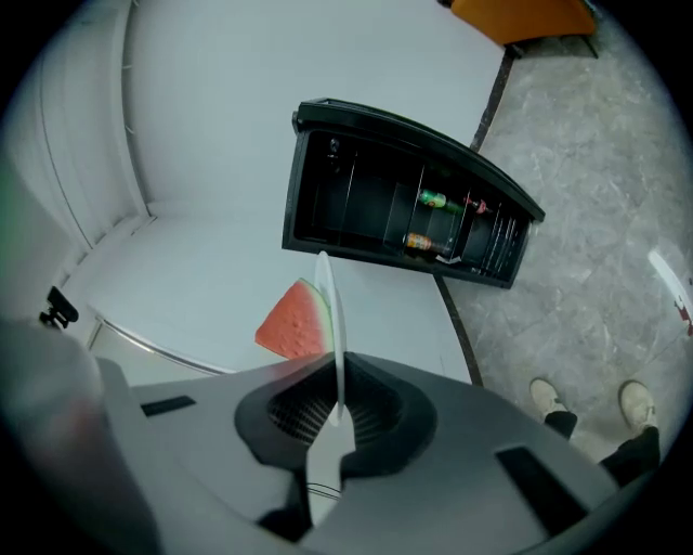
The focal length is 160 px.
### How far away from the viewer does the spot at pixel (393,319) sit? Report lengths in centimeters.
About 81.4 centimetres

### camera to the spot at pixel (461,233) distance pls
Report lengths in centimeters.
About 63.9 centimetres

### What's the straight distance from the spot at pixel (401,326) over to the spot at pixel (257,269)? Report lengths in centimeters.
About 83.1 centimetres

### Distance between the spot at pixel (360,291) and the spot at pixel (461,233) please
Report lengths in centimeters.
About 58.3 centimetres

